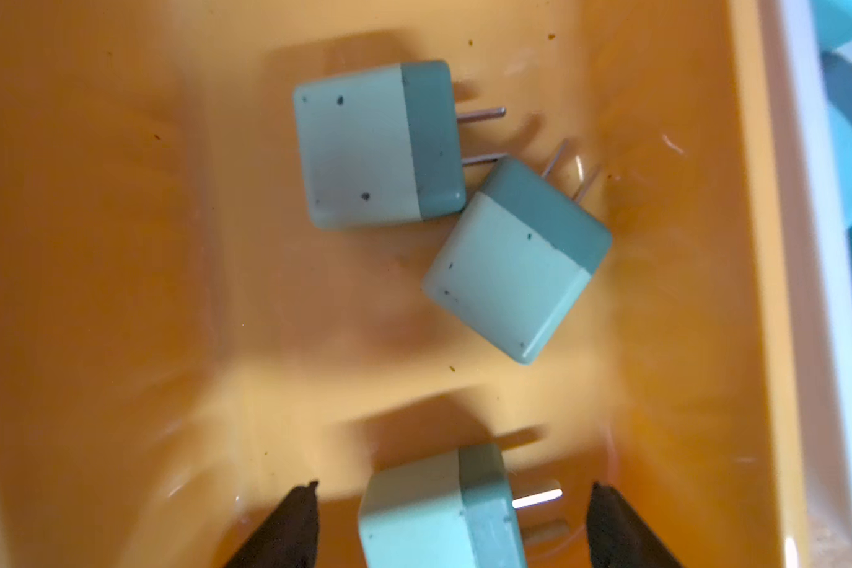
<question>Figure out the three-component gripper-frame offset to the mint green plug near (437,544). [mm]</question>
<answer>Left 3 millimeters; down 33 millimeters; forward 12 millimeters</answer>
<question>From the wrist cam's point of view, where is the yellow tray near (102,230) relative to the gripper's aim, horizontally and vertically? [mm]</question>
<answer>Left 90 millimeters; up 47 millimeters</answer>
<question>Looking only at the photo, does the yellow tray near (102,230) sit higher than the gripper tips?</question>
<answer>Yes</answer>
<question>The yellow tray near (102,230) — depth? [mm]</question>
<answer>Approx. 108 millimeters</answer>
